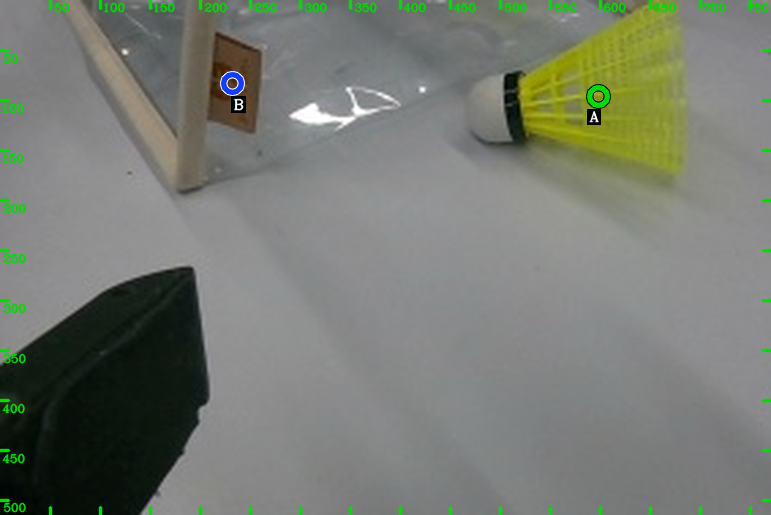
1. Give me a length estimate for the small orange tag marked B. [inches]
1.2 inches
